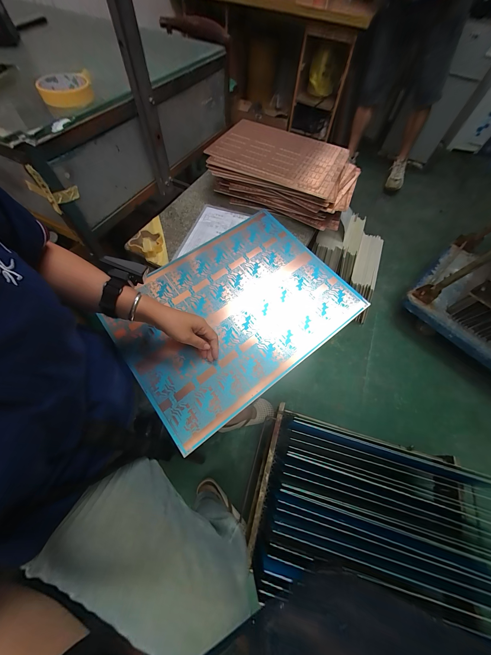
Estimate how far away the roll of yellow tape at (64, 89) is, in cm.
41.2
